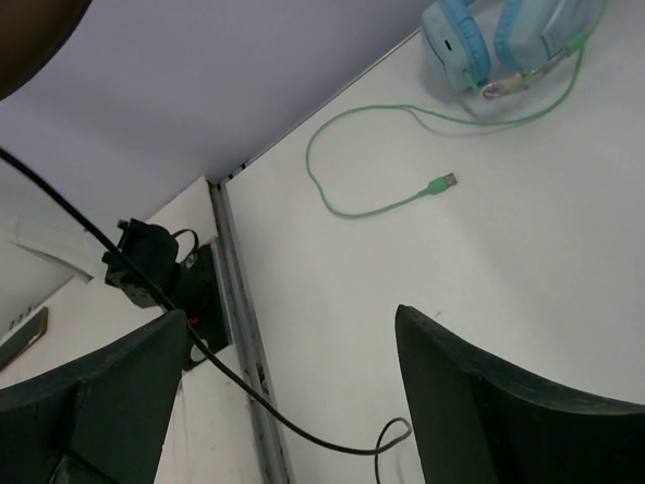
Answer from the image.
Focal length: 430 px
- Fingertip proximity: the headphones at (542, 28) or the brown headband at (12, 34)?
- The closer one is the brown headband.
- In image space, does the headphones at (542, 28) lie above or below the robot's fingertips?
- In the image, the headphones at (542, 28) is above the robot's fingertips.
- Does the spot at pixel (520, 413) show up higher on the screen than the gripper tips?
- No.
